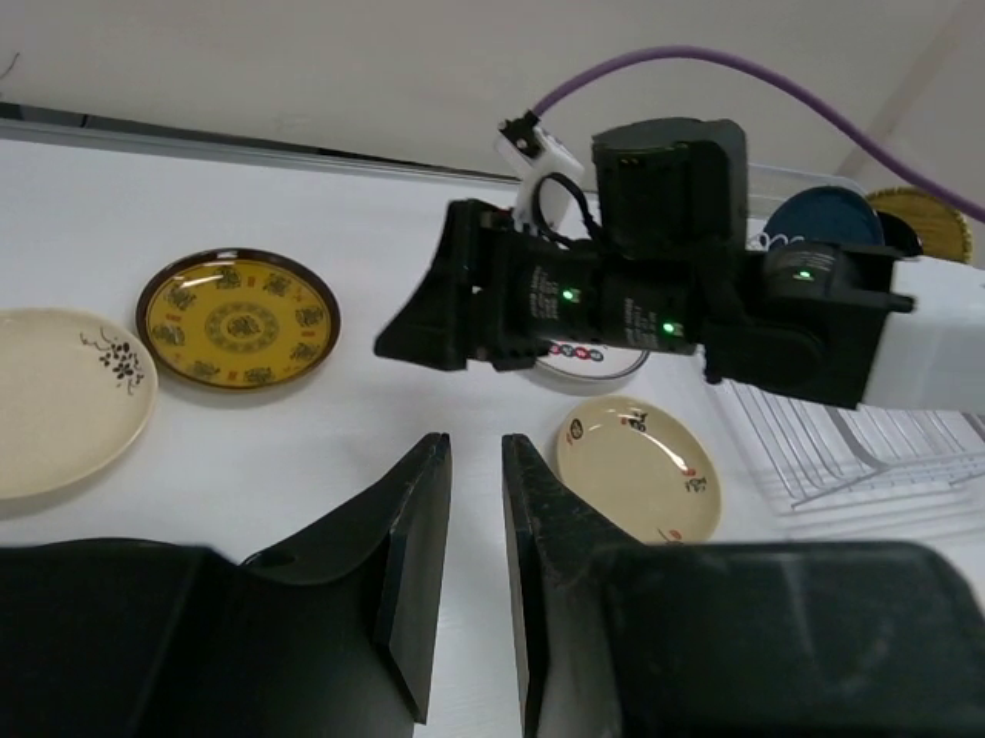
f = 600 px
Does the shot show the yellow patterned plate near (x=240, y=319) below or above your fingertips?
above
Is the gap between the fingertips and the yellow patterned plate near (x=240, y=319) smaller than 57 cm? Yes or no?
yes
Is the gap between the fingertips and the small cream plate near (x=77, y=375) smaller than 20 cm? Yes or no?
no
